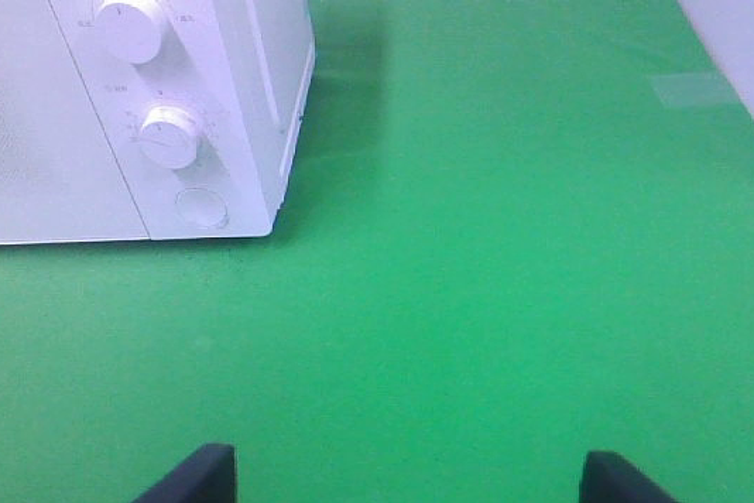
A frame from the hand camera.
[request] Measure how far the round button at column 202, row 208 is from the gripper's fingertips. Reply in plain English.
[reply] The round button at column 202, row 208 is 42.0 cm away.
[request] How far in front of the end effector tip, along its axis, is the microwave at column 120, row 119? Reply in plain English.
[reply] 36.8 cm ahead.
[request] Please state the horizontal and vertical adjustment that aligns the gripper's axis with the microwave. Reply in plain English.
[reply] Move 17.7 cm left and 2.6 cm up.
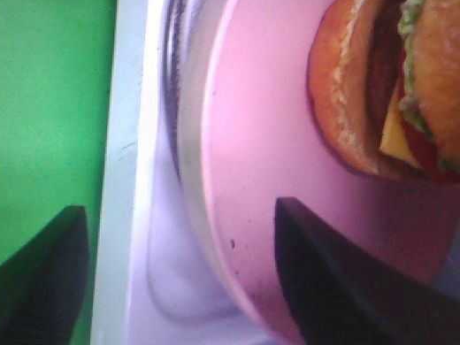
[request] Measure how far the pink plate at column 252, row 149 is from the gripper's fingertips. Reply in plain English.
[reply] The pink plate is 9.0 cm away.
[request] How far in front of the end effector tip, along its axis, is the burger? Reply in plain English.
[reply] 9.5 cm ahead.
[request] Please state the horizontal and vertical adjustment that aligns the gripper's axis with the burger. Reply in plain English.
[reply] Move 9.6 cm right and 2.5 cm up.
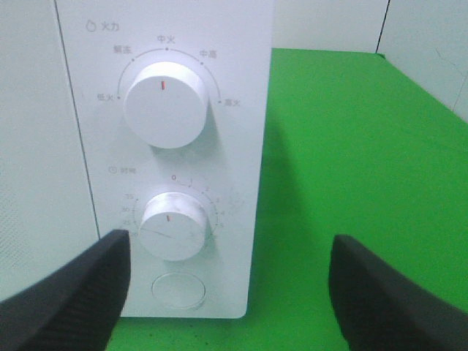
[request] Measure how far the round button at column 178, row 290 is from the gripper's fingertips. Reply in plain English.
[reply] The round button at column 178, row 290 is 13.3 cm away.
